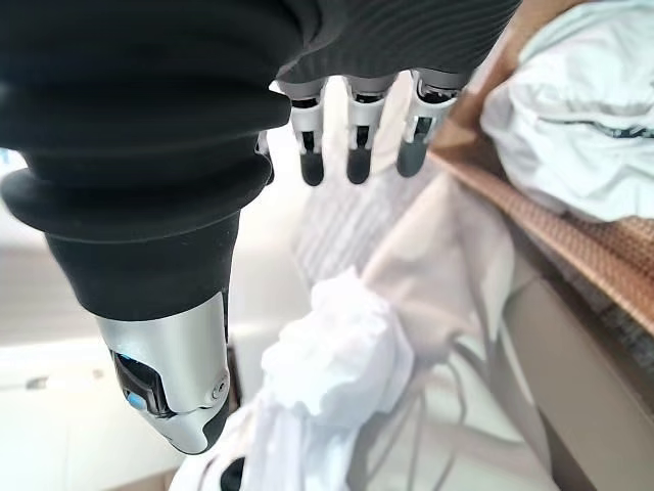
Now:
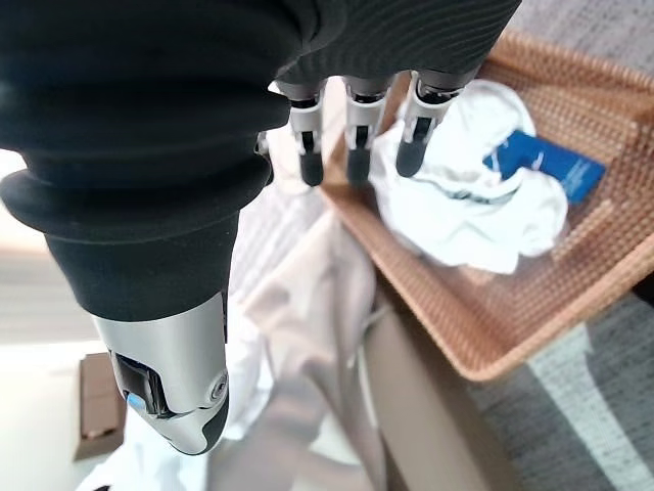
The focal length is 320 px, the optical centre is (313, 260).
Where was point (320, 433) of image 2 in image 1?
[474, 409]
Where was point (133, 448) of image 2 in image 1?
[272, 421]
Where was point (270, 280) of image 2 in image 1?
[387, 251]
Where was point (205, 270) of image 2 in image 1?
on the gripper
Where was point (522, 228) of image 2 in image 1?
out of view
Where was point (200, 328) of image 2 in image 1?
on the gripper
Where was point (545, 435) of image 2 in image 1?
out of view
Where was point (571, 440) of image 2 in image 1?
out of view
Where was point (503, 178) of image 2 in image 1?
out of view
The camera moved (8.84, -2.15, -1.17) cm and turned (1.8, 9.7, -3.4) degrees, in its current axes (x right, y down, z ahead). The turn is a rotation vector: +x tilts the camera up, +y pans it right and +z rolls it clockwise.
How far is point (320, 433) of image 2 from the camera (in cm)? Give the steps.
In image 1: (474, 409)
Lens distortion: small
Corrected for the turn = (474, 409) rotated by (-1.8, -9.7, 3.4) degrees = (404, 419)
Parallax in x = 404 − 320 = 84 px
Pixels from centre = 404 − 313 = 91 px
Depth = (focal length × move right − pixels from centre × move ahead) / parallax = (320 × 8.84 − 91 × (-1.17)) / 84 = (2828.8 − (-106.47)) / 84 = 2935.27 / 84 = 34.9 cm
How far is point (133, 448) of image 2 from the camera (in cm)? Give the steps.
In image 1: (272, 421)
Lens distortion: small
Corrected for the turn = (272, 421) rotated by (-1.8, -9.7, 3.4) degrees = (203, 436)
Parallax in x = 203 − 133 = 70 px
Pixels from centre = 203 − 313 = -110 px
Depth = (focal length × move right − pixels from centre × move ahead) / parallax = (320 × 8.84 − (-110) × (-1.17)) / 70 = (2828.8 − 128.7) / 70 = 2700.1 / 70 = 38.6 cm
